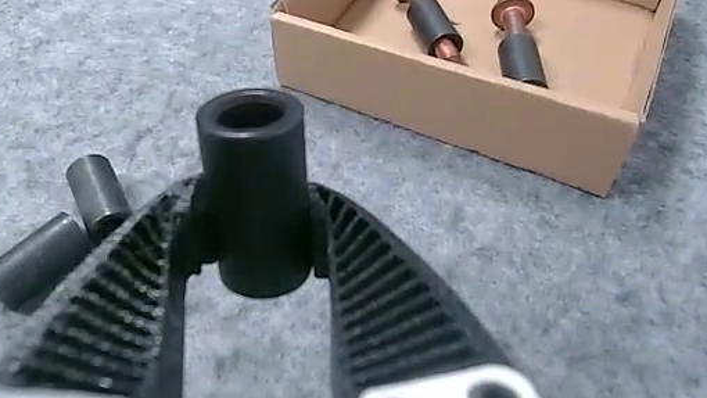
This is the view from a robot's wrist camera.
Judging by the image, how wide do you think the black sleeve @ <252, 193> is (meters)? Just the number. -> 0.021
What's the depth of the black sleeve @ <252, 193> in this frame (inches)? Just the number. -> 4.6
